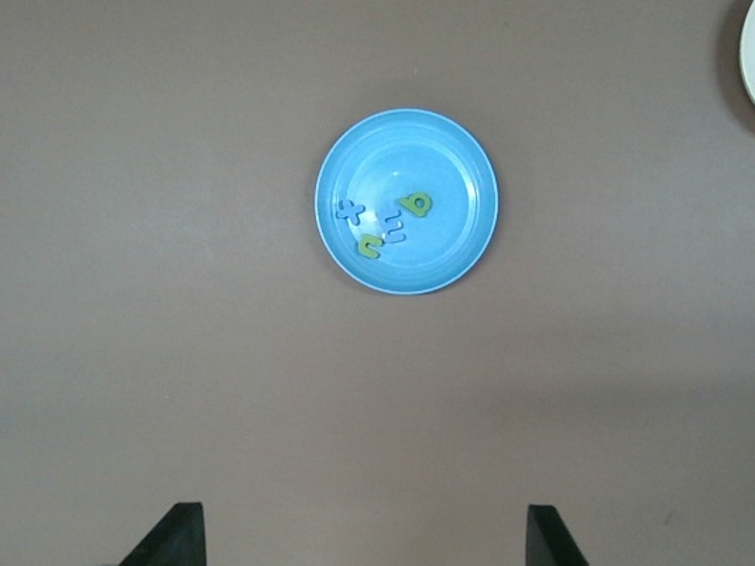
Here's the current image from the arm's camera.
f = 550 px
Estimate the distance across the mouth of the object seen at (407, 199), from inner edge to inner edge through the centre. 187mm.
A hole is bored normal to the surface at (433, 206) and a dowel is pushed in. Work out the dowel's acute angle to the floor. 89°.
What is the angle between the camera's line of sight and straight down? 4°.
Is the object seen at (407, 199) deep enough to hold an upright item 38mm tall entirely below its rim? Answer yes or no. No.
